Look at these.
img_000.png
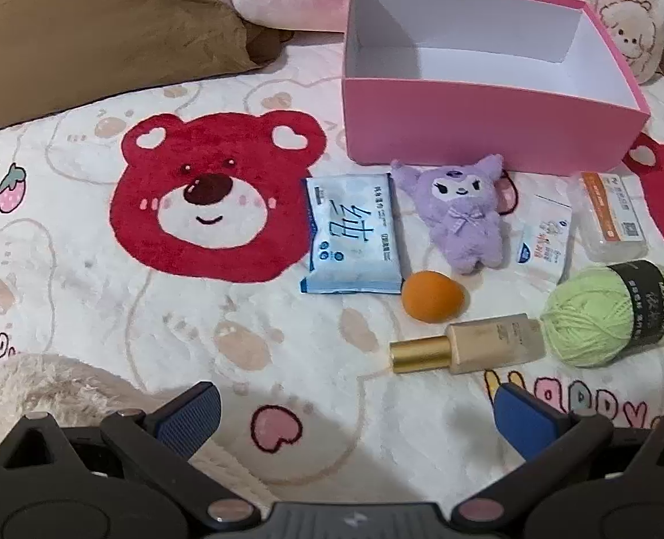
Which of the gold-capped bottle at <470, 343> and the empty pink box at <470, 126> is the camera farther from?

empty pink box

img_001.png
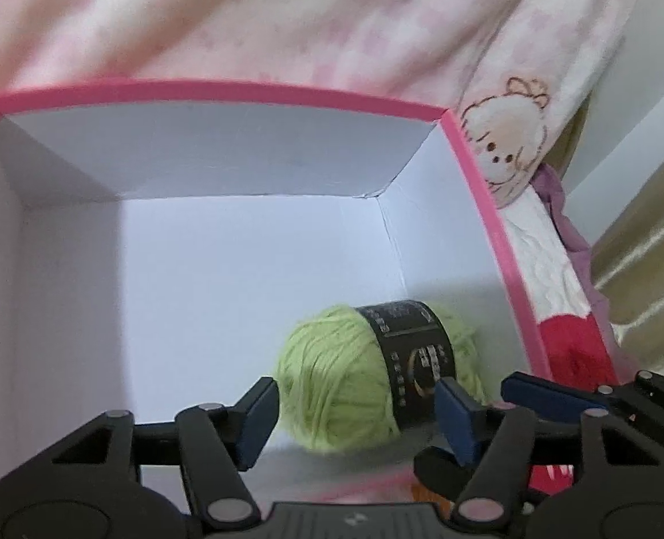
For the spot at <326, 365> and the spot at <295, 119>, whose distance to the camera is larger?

spot at <295, 119>

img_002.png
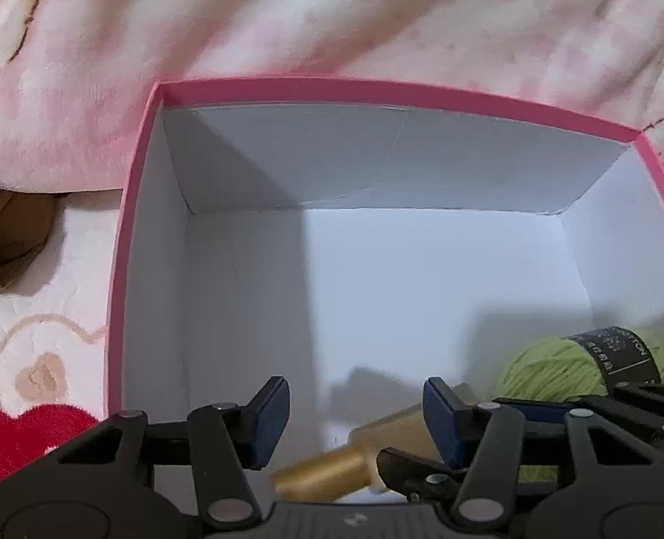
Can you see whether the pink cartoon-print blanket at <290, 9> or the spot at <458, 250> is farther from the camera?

spot at <458, 250>

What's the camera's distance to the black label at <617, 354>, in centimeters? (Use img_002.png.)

19

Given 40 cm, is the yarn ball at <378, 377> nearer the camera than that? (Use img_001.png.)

yes

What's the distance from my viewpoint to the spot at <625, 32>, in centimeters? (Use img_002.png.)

20

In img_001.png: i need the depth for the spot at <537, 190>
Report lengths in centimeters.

43

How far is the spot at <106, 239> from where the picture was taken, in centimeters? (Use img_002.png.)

25

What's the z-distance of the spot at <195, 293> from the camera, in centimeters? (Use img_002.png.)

24

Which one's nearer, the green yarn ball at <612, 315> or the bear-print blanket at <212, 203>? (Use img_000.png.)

green yarn ball

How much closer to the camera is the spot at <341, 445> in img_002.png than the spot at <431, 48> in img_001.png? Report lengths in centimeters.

4

